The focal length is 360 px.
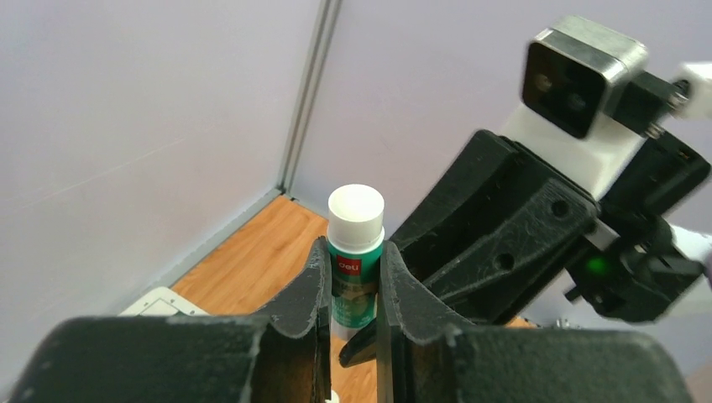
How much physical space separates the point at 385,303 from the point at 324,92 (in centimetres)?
73.8

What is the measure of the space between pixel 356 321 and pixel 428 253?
0.049 meters

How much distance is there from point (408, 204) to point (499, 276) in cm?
67.9

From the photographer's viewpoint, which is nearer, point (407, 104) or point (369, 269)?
point (369, 269)

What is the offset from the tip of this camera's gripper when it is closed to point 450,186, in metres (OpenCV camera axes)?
(0.044, -0.026, 0.027)

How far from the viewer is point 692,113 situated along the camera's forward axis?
0.498 feet

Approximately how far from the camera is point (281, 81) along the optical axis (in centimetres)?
67.7

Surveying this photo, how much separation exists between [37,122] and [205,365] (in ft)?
1.288

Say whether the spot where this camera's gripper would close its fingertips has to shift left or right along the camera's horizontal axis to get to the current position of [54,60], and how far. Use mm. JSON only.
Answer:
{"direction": "left", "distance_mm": 254}

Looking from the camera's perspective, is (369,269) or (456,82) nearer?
(369,269)

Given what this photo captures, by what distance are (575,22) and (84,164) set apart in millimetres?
435

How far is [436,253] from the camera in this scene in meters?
0.175

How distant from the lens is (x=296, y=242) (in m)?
0.747

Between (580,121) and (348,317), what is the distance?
0.131 m

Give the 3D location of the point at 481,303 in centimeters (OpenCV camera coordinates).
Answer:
(5.4, 4.4, 16.3)

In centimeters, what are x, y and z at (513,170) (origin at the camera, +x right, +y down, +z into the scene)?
(7.2, -1.7, 17.3)

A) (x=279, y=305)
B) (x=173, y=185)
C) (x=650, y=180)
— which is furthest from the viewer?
(x=173, y=185)

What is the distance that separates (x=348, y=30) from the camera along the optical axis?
27.43 inches

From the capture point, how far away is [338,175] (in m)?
0.857

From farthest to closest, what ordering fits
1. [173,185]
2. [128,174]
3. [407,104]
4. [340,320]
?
1. [407,104]
2. [173,185]
3. [128,174]
4. [340,320]

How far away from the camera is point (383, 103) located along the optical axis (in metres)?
0.741

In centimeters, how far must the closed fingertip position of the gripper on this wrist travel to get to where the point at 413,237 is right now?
3.4

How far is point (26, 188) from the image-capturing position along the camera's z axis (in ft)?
1.067

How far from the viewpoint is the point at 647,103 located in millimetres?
141

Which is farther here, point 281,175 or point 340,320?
point 281,175

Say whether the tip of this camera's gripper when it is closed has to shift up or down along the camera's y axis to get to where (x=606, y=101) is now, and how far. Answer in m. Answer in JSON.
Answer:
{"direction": "up", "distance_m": 0.059}

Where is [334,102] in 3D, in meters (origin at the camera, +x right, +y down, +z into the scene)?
(-0.059, -0.220, 0.774)
